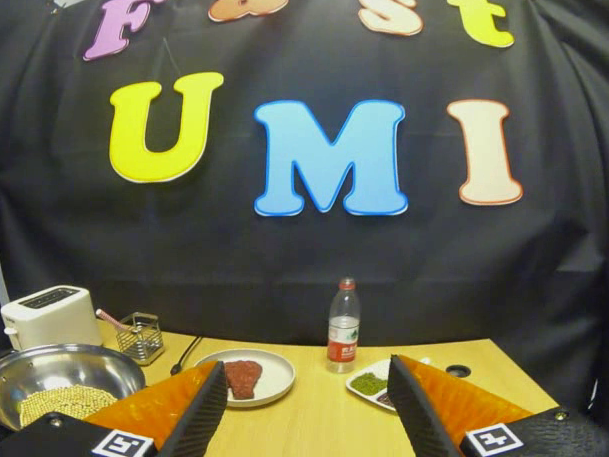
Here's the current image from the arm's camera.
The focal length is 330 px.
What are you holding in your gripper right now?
Your gripper is open and not holding anything.
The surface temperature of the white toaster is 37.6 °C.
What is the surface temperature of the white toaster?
37.6 °C
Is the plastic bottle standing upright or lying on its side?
The plastic bottle is standing upright.
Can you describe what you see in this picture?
A wooden table holds a white toaster, a metal bowl, a small wire basket, plates of food and a plastic bottle, in front of a black backdrop with colourful letters, with your gripper's orange fingers in the foreground.
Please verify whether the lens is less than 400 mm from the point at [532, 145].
No
